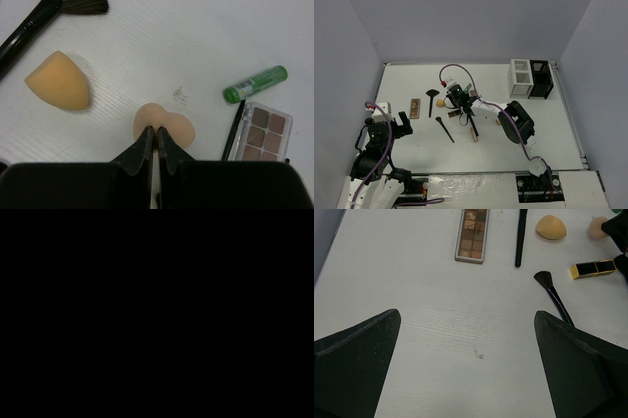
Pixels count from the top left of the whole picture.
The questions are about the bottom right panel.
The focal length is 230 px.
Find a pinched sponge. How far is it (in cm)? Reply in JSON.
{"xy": [596, 228], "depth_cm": 40.9}
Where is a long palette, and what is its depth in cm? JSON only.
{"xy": [472, 230], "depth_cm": 41.9}
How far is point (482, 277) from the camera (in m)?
0.396
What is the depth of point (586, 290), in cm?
40.3
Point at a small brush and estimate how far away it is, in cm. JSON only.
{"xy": [552, 293], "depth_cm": 39.0}
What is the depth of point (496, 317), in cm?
37.7
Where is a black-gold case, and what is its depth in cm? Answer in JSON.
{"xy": [593, 268], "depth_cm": 39.6}
